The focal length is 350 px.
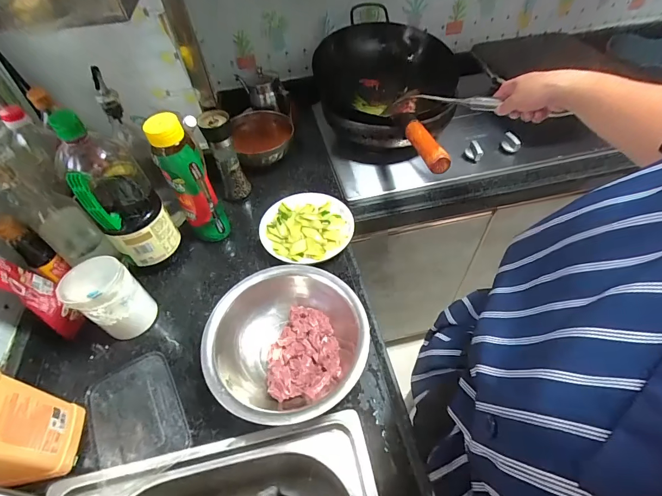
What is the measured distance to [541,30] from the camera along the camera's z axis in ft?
3.443

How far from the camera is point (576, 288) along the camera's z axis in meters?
0.216

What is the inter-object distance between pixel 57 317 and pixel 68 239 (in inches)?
4.87

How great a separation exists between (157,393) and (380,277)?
61.3cm

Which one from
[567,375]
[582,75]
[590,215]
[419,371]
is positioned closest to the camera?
[567,375]

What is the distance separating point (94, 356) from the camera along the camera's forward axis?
1.816 feet

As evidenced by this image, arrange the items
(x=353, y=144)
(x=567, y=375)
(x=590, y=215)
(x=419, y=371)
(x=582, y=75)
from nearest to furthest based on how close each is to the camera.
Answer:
(x=567, y=375) → (x=590, y=215) → (x=419, y=371) → (x=582, y=75) → (x=353, y=144)

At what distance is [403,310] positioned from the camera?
3.762ft

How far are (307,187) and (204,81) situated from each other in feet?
0.946

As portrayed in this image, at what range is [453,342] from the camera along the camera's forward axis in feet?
1.207

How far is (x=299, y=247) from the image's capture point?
63.8 cm

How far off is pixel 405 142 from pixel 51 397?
0.716 m

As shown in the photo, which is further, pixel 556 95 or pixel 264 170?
pixel 264 170

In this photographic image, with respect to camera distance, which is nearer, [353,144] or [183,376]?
[183,376]

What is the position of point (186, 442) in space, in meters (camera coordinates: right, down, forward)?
(-0.194, 0.262, 0.470)

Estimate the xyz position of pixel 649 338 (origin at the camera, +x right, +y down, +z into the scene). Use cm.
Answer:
(15.0, 4.3, 16.5)

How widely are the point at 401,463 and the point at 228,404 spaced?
9.03 inches

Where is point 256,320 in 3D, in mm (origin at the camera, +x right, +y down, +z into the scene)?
(-116, 114, 544)

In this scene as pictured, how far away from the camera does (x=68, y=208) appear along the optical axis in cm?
54.6

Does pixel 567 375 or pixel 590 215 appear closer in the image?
pixel 567 375

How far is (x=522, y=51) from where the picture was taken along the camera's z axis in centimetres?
95.4

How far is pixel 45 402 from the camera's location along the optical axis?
432 millimetres

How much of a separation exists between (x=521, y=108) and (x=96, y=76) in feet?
2.091
